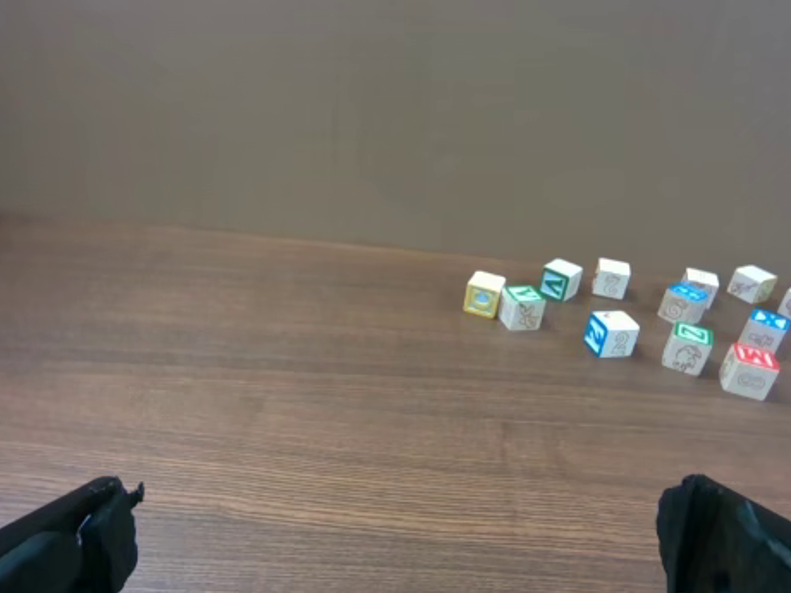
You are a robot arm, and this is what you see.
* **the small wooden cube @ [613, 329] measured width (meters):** 0.04
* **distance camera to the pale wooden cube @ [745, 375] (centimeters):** 43
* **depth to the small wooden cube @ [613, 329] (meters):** 0.46
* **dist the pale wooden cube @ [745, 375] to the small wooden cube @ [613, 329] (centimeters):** 10
